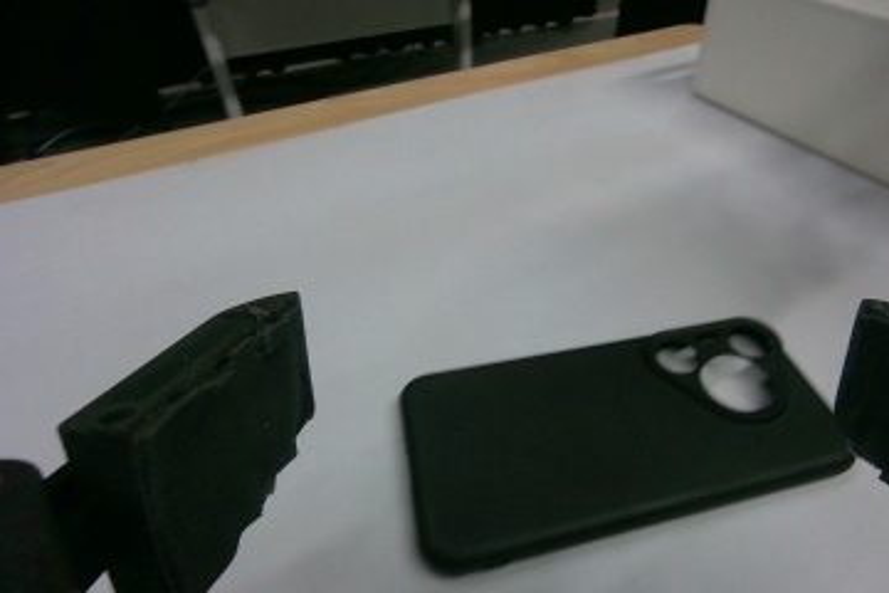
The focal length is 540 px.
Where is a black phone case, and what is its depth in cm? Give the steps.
Position in the image: (576, 445)
Endpoints: (413, 480), (823, 404)
Size in the image = sqrt((823 - 413)^2 + (480 - 404)^2) = 417 px
True size ≈ 16.0 cm
Distance = focal length * true size / size in the image = 540 * 16.0 / 417 = 20.7 cm
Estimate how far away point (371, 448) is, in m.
0.20
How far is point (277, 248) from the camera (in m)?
0.28
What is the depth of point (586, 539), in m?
0.18
